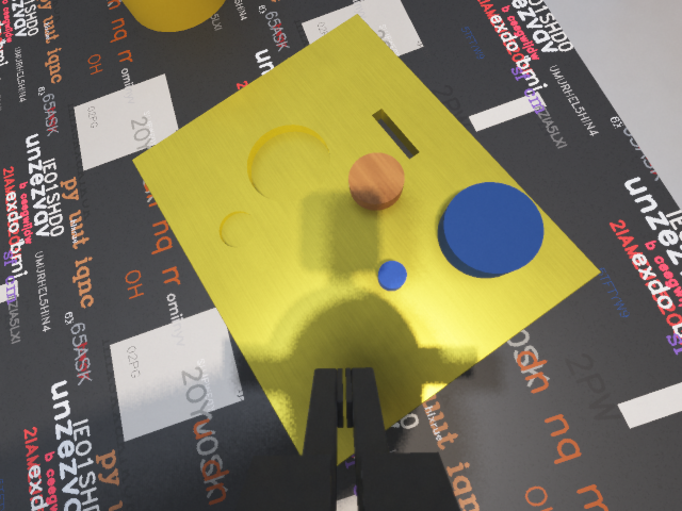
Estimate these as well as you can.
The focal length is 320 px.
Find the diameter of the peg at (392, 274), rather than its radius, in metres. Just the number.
0.014
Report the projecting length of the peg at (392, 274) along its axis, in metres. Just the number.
0.012
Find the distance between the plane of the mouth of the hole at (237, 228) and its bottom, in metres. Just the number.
0.003
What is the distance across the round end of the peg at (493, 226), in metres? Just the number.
0.047
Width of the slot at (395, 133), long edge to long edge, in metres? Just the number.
0.008
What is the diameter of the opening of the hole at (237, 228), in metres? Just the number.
0.022
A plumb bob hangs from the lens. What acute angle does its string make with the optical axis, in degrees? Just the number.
14
